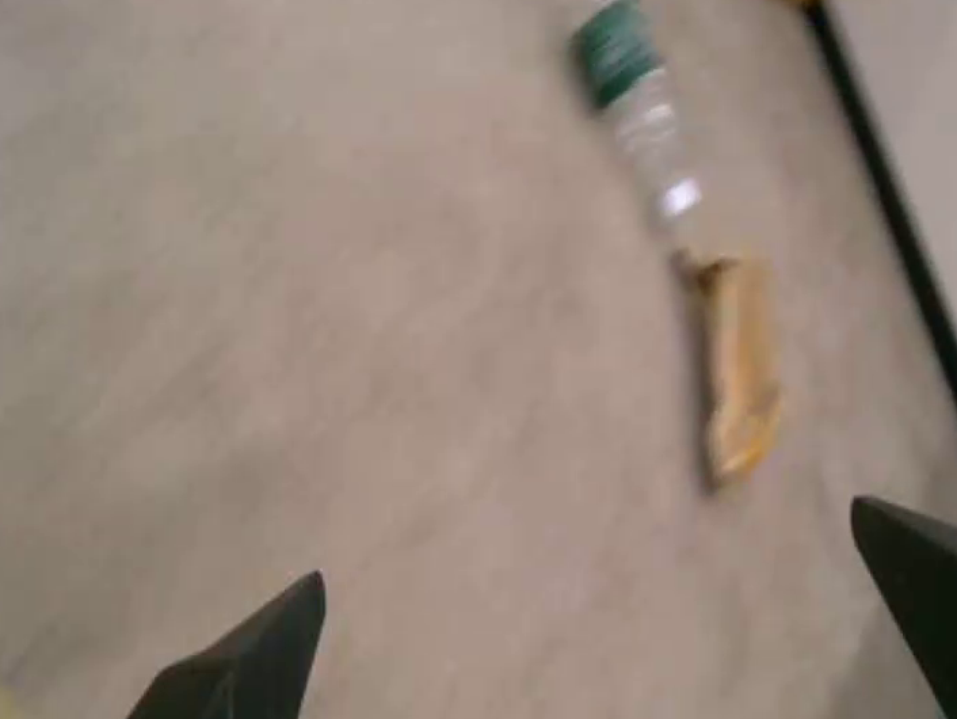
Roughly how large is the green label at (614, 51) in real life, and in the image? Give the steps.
True size ~ 6.2 cm
Edges: (578, 67), (650, 37)
Apparent size = sqrt((650 - 578)**2 + (67 - 37)**2) = 78 px
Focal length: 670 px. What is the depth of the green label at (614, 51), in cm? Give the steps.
Depth = focal length * true size / apparent size = 670 * 6.2 / 78 = 53.3 cm
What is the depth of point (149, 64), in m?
0.29
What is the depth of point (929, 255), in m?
1.24
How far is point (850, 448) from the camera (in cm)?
79.8
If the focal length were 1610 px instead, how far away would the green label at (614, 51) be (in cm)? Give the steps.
Depth = focal length * true size / apparent size = 1610 * 6.2 / 78 = 128.0 cm
